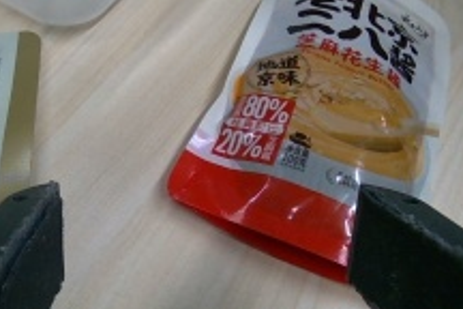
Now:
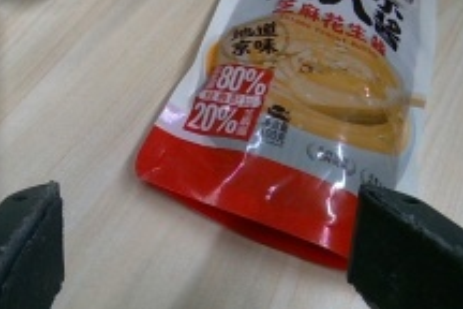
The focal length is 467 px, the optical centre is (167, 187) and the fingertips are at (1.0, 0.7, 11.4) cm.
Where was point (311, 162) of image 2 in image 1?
[330, 186]
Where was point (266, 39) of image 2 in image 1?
[289, 71]
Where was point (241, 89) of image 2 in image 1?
[265, 117]
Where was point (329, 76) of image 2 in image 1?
[347, 106]
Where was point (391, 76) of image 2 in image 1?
[406, 107]
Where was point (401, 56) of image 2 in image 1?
[416, 88]
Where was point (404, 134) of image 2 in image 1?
[418, 161]
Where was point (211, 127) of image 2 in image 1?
[237, 152]
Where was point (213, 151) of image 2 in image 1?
[239, 174]
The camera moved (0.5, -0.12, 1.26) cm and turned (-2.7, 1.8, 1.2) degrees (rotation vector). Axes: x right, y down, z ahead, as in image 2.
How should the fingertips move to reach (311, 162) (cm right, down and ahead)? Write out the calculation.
Match in image 1: (330, 186)
Lens distortion: small
Without the rotation = (330, 186) rotated by (2.7, -1.8, -1.2) degrees = (314, 161)
Shift in x = 314 - 311 = 3 px, too small to triangulate
Estimated depth ~ 14.4 cm
Right of the camera = (x - centre x) * depth / focal length = (311 - 167) * 14.4 / 467 = 4.4 cm
Down from the camera = (y - centre y) * depth / focal length = (162 - 187) * 14.4 / 467 = -0.8 cm
From the fingertips = (right, down, depth) - fingertips = (4.4, -0.8, 14.4) - (1.0, 0.7, 11.4) = (3.4, -1.5, 3.0) cm
Would the fingertips close on that exact spot? no
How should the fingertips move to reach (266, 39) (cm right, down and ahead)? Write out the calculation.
Match in image 1: (289, 71)
Lens distortion: small
Without the rotation = (289, 71) rotated by (2.7, -1.8, -1.2) degrees = (272, 46)
Shift in y = 46 - 39 = 7 px, too small to triangulate
Estimated depth ~ 16.6 cm
Right of the camera = (x - centre x) * depth / focal length = (266 - 167) * 16.6 / 467 = 3.5 cm
Down from the camera = (y - centre y) * depth / focal length = (39 - 187) * 16.6 / 467 = -5.3 cm
From the fingertips = (right, down, depth) - fingertips = (3.5, -5.3, 16.6) - (1.0, 0.7, 11.4) = (2.5, -6.0, 5.2) cm
Would the fingertips close on that exact spot? no
